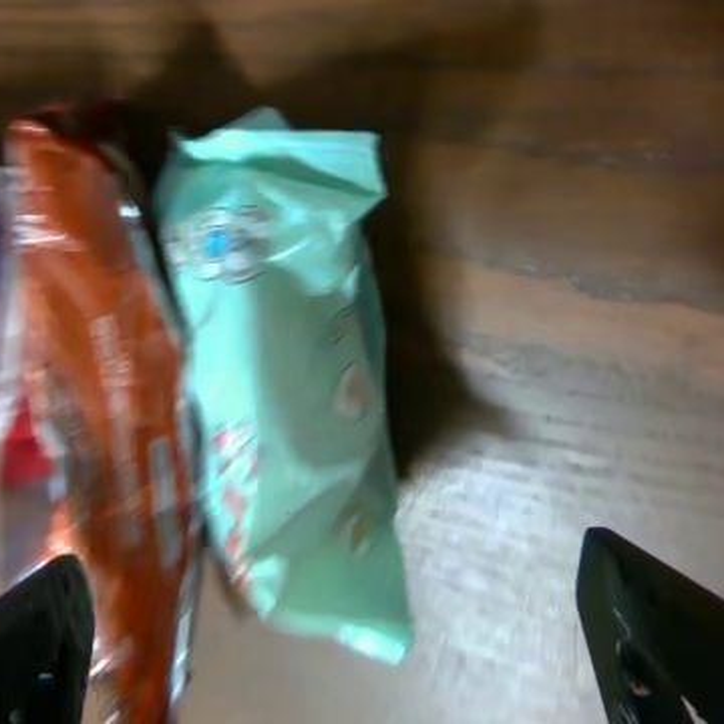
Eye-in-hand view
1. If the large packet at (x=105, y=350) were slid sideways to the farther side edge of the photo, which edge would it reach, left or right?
Right
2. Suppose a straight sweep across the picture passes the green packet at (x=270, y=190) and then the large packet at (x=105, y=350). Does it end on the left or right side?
Left
